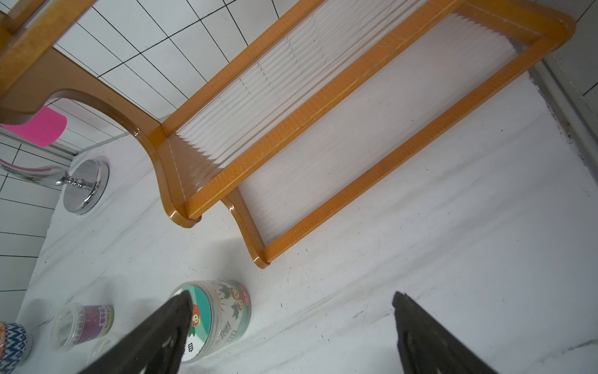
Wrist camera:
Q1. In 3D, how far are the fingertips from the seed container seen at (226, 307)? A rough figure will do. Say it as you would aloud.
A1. Twenty-one centimetres.

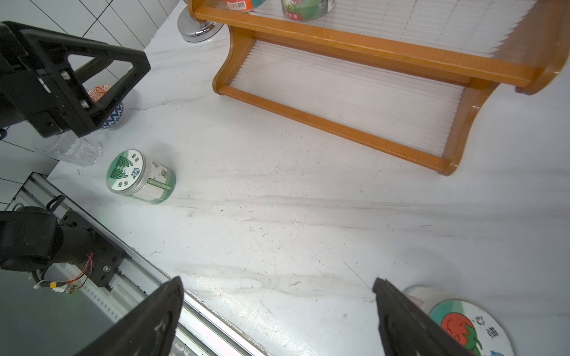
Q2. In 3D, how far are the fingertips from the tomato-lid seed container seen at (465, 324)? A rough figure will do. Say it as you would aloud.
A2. Twenty-four centimetres.

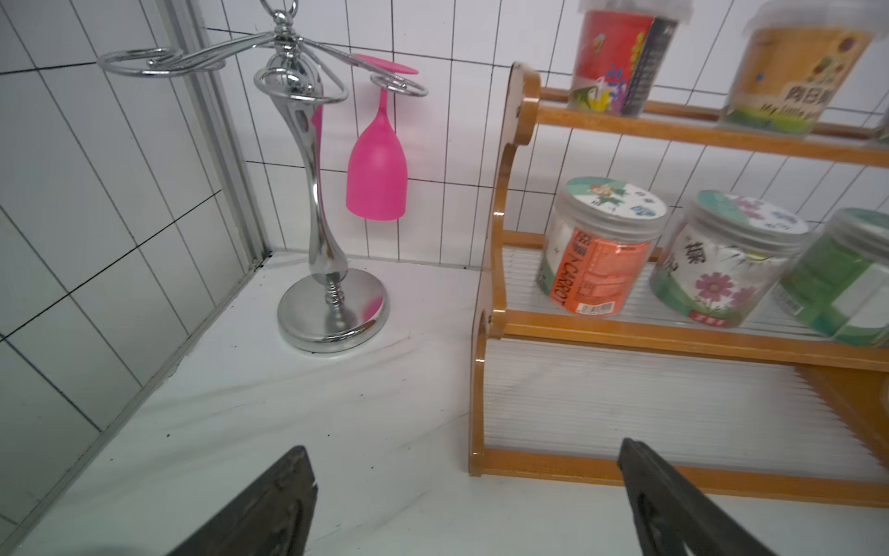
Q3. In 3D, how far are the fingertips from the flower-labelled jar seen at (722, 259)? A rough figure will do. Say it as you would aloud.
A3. Twenty-five centimetres.

